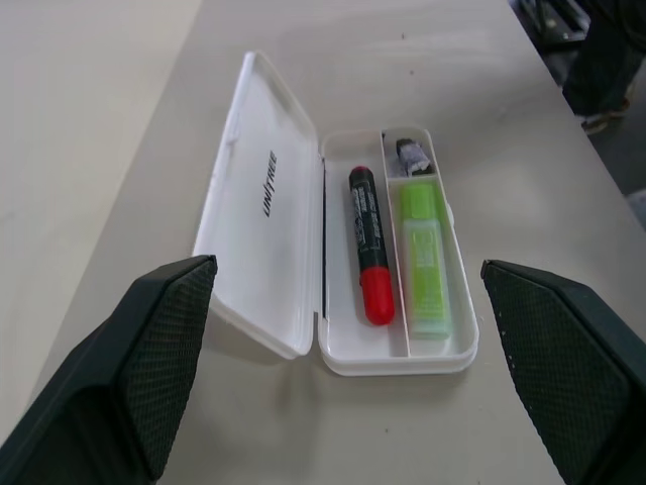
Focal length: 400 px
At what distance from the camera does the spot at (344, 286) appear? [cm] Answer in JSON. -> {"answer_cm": 24.7}
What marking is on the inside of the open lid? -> The word "UNITREE" in black
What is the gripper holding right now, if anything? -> Nothing
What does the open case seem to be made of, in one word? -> Plastic
